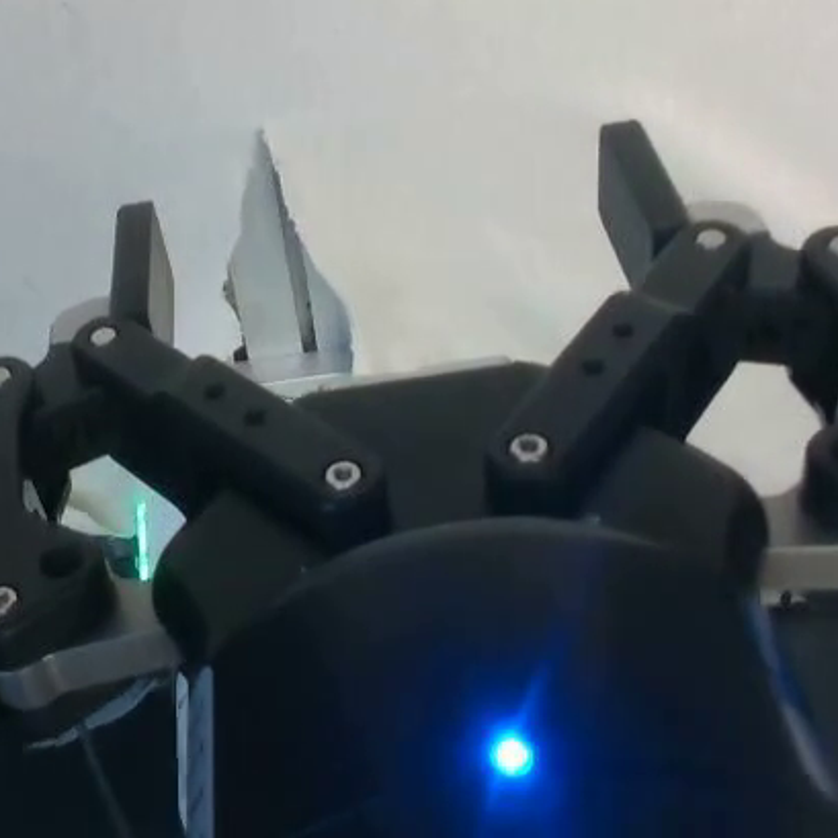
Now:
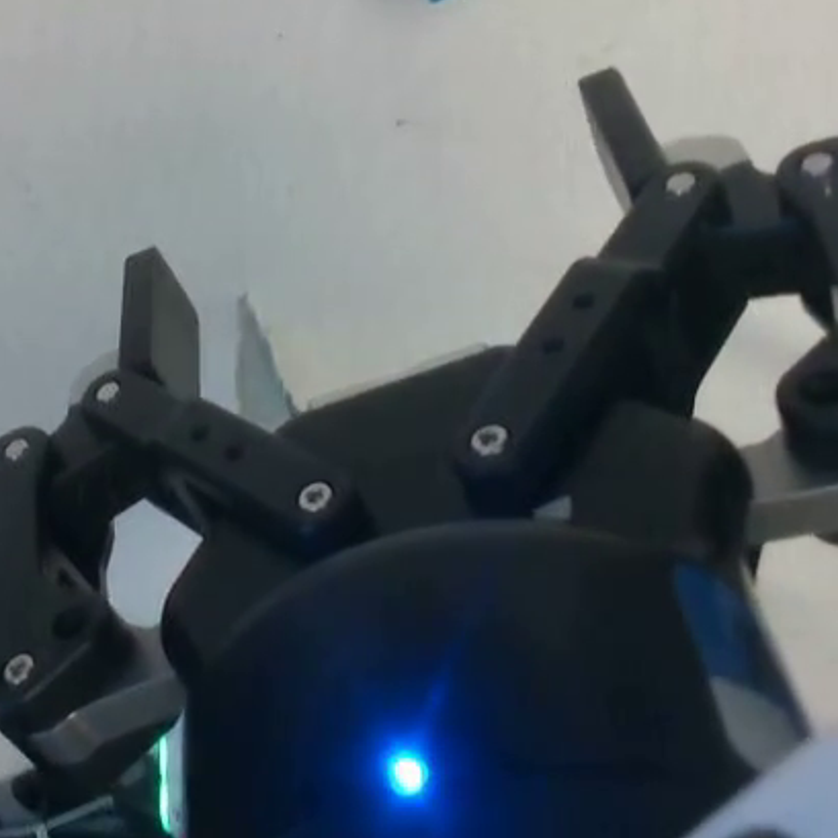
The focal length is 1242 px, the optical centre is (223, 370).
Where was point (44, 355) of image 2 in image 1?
[69, 174]
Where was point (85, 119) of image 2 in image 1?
out of view
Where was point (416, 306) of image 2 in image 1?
[410, 149]
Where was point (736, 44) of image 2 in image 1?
out of view
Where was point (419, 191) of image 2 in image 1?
[429, 44]
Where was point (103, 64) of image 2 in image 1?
out of view
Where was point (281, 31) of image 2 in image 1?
out of view
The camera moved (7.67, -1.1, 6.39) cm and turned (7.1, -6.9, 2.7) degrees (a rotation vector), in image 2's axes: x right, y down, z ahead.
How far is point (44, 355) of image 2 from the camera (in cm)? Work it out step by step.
Same point in image 1: (69, 174)
Lens distortion: small
Without the rotation = (69, 174) rotated by (-7.1, 6.9, -2.7) degrees = (215, 334)
Shift in x = 215 - 44 = 171 px
Pixels from centre = 215 - 223 = -8 px
Depth = (focal length * move right - pixels from centre * move ahead) / shift = (1242 * 7.67 - (-8) * 6.39) / 171 = (9526.14 - (-51.12)) / 171 = 9577.26 / 171 = 56.0 cm
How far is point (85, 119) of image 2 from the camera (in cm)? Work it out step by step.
Same point in image 1: out of view, so can't triangulate
Depth: about 48.0 cm
